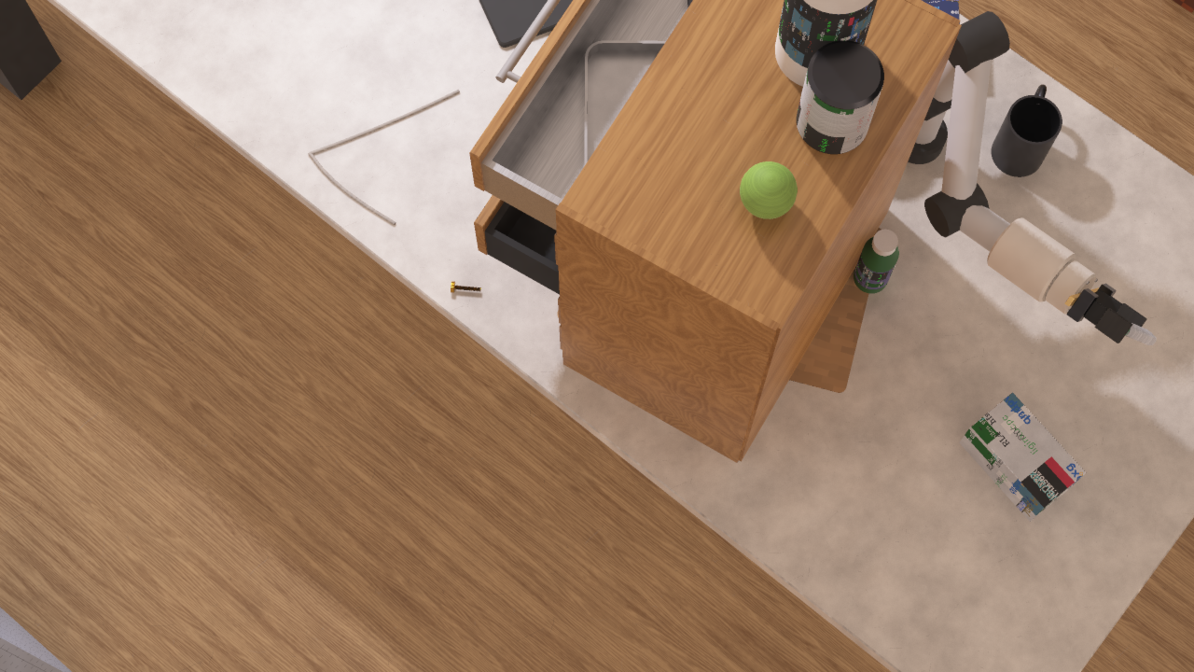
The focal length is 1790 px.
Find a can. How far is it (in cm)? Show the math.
Location: (839, 96)
Endpoints: (803, 85), (874, 109)
Span in pixels = sqrt((874 - 803)**2 + (109 - 85)**2) = 75 px
Real span ~ 7.2 cm
Distance from the camera = focal length * real span / span in pixels = 1790 * 7.2 / 75 = 171.8 cm
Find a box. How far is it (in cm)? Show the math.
Location: (1021, 456)
Endpoints: (984, 415), (1058, 497)
Span in pixels = sqrt((1058 - 984)**2 + (497 - 415)**2) = 110 px
Real span ~ 12.9 cm
Distance from the camera = focal length * real span / span in pixels = 1790 * 12.9 / 110 = 209.9 cm
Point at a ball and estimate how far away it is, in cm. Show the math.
Location: (768, 189)
Endpoints: (740, 190), (797, 190)
Span in pixels = 797 - 740 = 57 px
Real span ~ 5.5 cm
Distance from the camera = focal length * real span / span in pixels = 1790 * 5.5 / 57 = 172.7 cm
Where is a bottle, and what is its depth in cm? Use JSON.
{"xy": [877, 261], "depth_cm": 220.3}
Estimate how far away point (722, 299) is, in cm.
176.4
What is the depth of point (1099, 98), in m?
3.12
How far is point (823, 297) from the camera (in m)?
2.06
